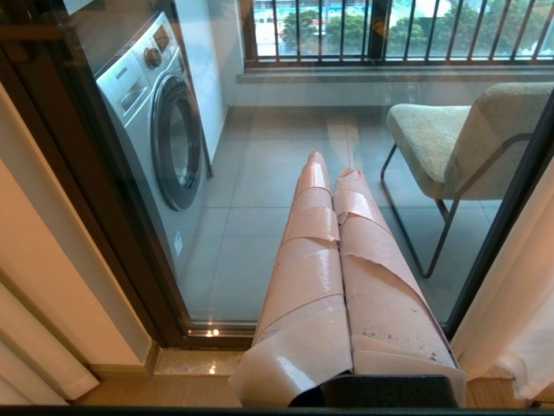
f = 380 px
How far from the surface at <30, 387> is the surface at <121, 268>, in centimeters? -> approx. 43.0 cm
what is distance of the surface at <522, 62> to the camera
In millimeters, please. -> approx. 618 mm
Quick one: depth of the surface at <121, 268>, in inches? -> approx. 38.6 in
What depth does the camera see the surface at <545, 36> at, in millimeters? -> approx. 585 mm
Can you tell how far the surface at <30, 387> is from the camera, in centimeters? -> approx. 103.7 cm
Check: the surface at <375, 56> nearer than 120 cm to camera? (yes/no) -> yes
